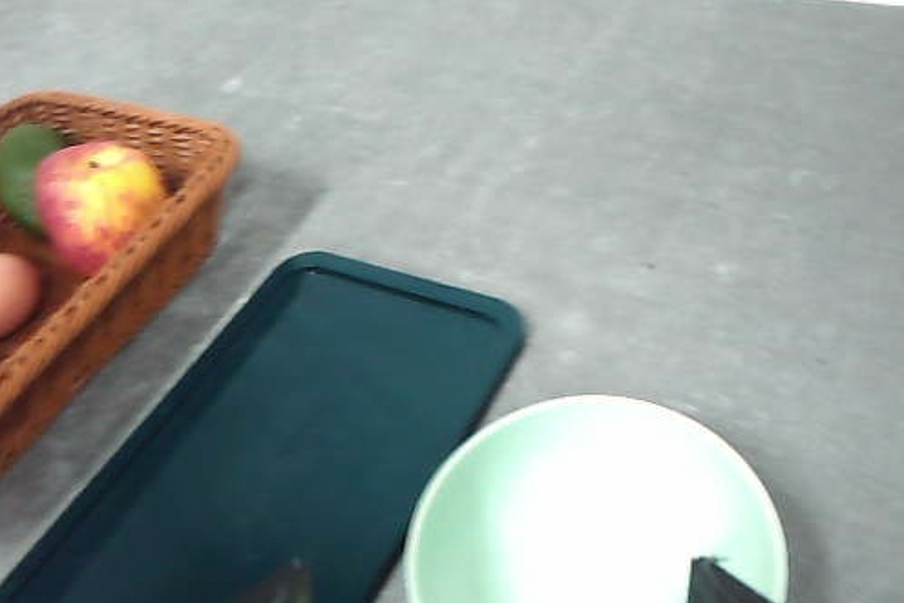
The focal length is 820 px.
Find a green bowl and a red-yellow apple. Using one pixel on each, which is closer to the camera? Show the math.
Green bowl: pixel (559, 528), depth ≈ 37.1 cm
Red-yellow apple: pixel (97, 189), depth ≈ 44.7 cm
Compare the depths: 37.1 < 44.7
Answer: green bowl
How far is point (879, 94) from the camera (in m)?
0.52
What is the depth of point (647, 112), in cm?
54.2
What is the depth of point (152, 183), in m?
0.46
